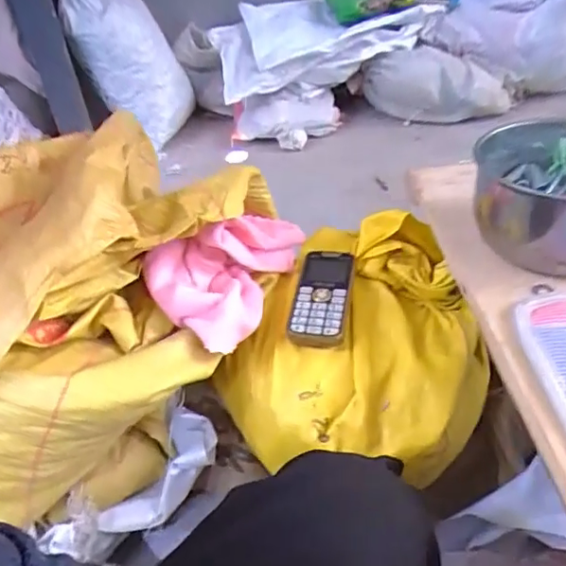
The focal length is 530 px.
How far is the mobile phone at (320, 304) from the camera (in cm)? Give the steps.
Opposite edges: (328, 251), (312, 346)
Actual span across the line of sight: about 10.1 cm
Apparent span = sqrt((328 - 312)^2 + (346 - 251)^2) = 96 px
Distance = focal length * actual span / apparent span = 530 * 10.1 / 96 = 55.8 cm
